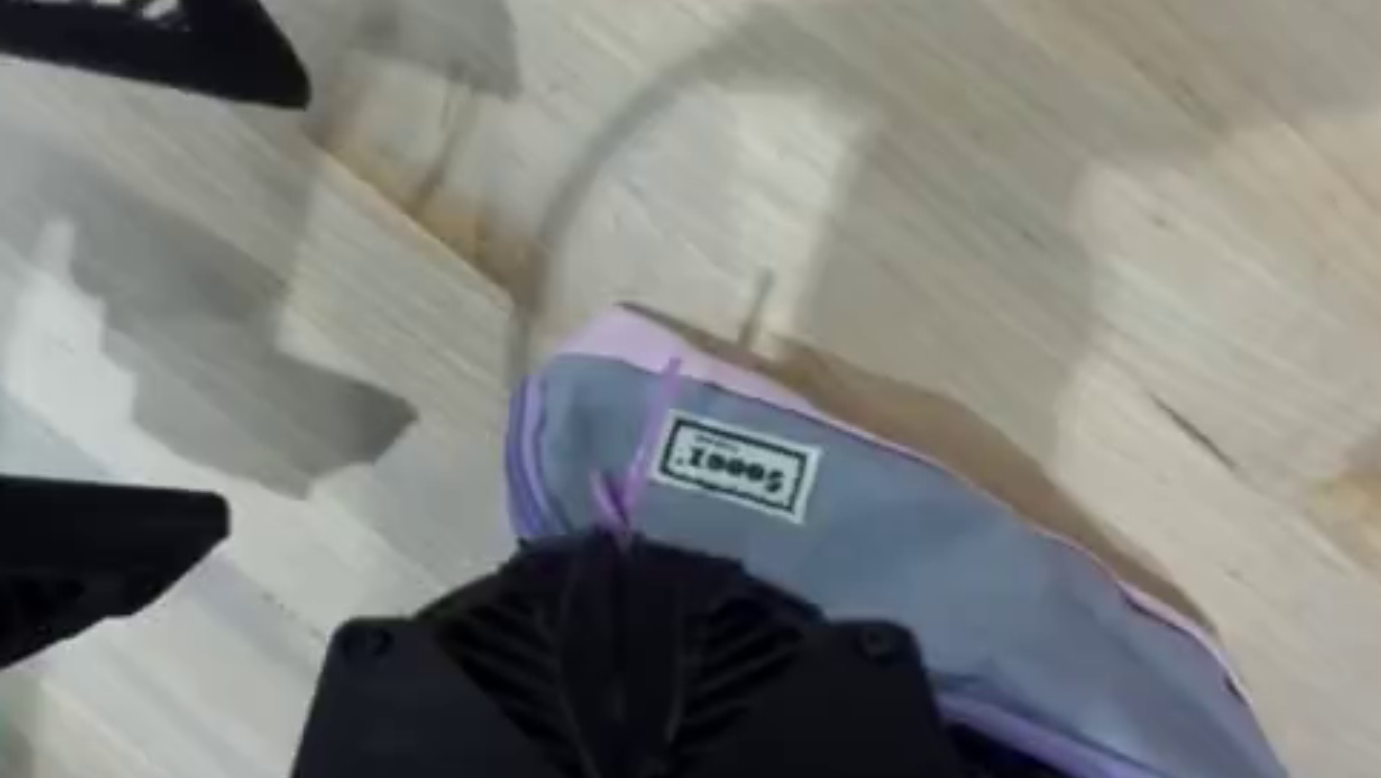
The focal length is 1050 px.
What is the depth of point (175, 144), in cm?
31.5
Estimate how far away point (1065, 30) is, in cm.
26.1
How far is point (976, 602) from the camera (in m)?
0.238
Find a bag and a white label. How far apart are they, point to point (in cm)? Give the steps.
Bag: pixel (973, 604), depth ≈ 23.8 cm
White label: pixel (736, 464), depth ≈ 25.5 cm
Offset in the image plane ≈ 6.1 cm
Depth offset = 25.5 − 23.8 = 1.7 cm
Distance = √(offset in the image plane² + depth offset²) = √(6.1² + 1.7²) = 6.3 cm
